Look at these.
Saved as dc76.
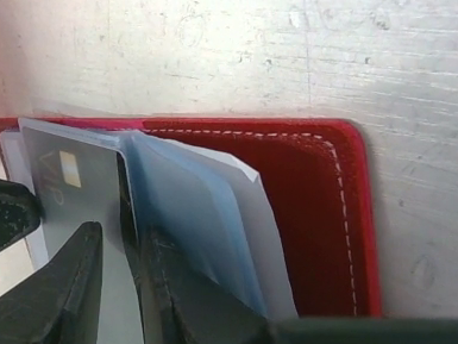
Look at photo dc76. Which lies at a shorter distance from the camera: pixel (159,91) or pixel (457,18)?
pixel (457,18)
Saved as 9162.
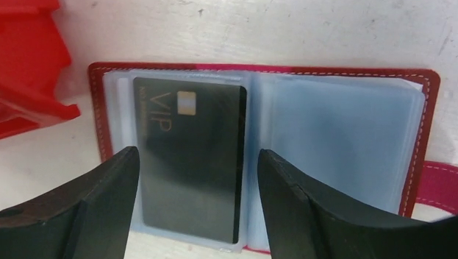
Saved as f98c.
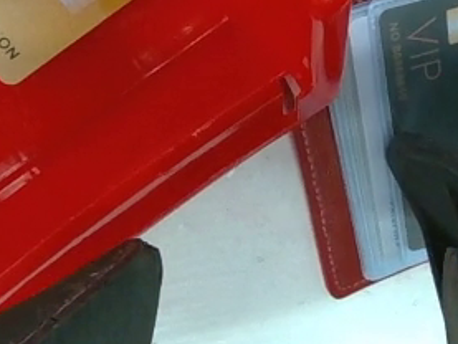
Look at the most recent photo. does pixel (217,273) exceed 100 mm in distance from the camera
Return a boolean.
True
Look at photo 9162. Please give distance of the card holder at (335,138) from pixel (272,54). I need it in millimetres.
46
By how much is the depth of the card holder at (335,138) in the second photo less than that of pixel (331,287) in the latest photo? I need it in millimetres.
111
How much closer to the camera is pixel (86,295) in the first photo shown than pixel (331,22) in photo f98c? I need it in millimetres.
36
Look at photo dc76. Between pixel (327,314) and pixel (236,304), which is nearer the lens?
pixel (236,304)
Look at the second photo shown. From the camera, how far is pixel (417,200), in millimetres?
156
